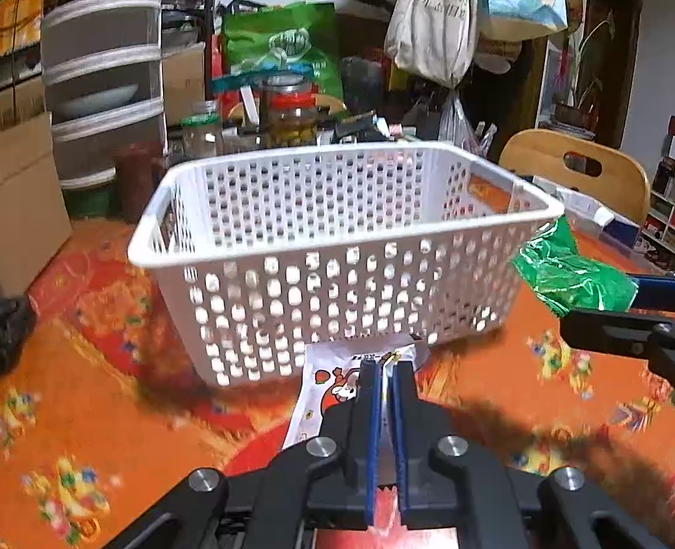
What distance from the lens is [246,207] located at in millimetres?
387

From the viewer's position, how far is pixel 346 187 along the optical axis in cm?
40.7

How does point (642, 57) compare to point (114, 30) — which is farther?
point (642, 57)

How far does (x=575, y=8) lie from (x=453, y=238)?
257.0cm

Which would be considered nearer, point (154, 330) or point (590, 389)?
point (590, 389)

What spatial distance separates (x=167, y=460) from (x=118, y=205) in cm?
50.5

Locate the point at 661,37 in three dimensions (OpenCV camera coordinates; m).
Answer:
(2.483, -1.925, 1.666)

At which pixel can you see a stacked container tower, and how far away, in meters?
(99, 59), 0.437 meters

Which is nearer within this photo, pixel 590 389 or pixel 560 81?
pixel 590 389

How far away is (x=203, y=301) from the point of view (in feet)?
0.682

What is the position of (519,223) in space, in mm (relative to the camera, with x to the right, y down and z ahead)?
(124, -35, 235)

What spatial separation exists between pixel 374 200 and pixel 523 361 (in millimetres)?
239

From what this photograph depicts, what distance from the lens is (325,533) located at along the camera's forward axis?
0.585 ft

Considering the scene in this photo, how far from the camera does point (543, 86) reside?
186.2cm

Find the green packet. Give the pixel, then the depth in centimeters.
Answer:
[571,273], 15.6 centimeters

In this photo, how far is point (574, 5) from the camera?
5.148 ft

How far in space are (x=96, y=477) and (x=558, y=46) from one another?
2.673m

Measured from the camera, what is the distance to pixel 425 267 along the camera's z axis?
0.233 metres

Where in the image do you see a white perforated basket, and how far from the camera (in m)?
(344, 255), 0.211 m

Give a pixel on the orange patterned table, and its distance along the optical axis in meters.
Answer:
(87,378), 0.268 meters

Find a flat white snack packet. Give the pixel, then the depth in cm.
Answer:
(326, 384), 14.4 cm

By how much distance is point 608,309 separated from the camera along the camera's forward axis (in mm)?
142
